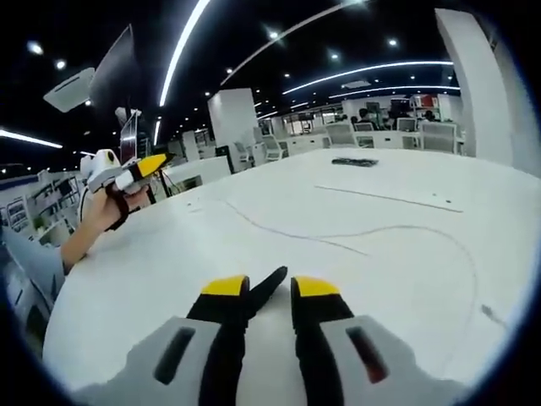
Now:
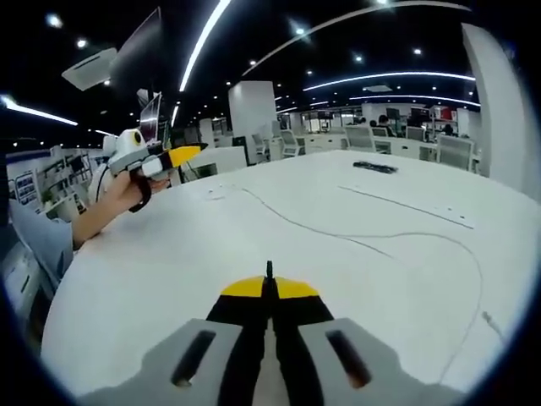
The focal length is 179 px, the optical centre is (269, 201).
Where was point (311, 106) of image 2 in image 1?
[291, 108]
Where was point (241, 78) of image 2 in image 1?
[220, 87]
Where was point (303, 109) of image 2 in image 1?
[284, 112]
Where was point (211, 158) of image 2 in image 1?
[196, 170]
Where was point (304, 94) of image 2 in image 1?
[284, 97]
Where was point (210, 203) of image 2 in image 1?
[189, 216]
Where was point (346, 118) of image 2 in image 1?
[327, 117]
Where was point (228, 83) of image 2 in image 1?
[207, 93]
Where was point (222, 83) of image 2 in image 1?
[201, 94]
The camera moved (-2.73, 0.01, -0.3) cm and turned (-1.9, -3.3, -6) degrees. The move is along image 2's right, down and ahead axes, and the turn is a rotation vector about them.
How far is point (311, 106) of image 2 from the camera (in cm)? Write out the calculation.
Same point in image 1: (291, 108)
Lens distortion: too large to triangulate
Depth: about 557.0 cm
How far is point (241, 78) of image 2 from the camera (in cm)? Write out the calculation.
Same point in image 1: (220, 87)
Lens distortion: too large to triangulate
Depth: about 433.4 cm
